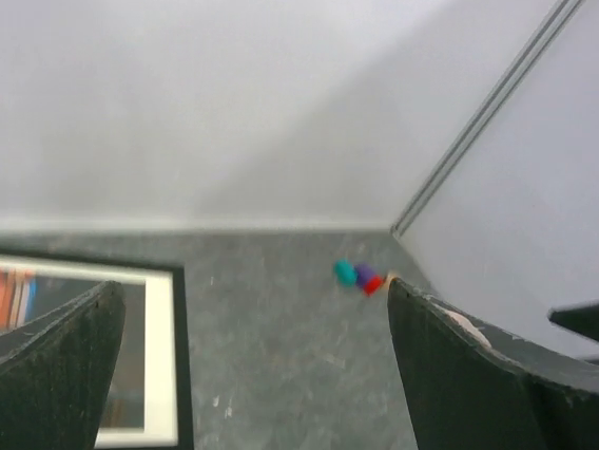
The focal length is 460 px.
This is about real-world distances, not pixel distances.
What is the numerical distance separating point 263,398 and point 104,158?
467 mm

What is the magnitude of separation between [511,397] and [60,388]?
0.09 metres

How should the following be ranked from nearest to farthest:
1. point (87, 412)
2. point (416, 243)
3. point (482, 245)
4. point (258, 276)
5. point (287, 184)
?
point (87, 412) < point (258, 276) < point (287, 184) < point (482, 245) < point (416, 243)

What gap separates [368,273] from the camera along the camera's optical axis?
978 mm

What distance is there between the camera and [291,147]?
2.926 feet

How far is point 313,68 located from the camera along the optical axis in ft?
2.57

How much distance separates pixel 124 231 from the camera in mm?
828

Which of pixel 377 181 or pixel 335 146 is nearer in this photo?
pixel 335 146

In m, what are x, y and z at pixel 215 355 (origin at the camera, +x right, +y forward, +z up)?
(-0.136, 0.723, -0.210)

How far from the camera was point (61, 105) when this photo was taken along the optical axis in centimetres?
64.5

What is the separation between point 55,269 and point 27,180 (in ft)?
0.50

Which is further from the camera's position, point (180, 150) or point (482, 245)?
point (482, 245)

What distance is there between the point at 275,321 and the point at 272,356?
7.5 cm

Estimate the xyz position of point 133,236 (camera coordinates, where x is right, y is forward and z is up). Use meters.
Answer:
(-0.312, 0.830, -0.021)

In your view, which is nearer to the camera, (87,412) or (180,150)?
(87,412)

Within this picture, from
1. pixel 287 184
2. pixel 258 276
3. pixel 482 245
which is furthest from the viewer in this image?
pixel 482 245

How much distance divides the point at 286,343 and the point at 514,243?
0.52 m

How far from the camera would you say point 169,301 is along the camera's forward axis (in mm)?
758

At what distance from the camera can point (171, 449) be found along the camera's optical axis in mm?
592

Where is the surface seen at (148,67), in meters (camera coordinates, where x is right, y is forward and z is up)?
(-0.226, 0.662, 0.235)

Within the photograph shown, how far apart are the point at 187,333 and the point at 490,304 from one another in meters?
0.66

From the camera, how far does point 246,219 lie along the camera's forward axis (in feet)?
3.22

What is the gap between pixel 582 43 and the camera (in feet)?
2.85
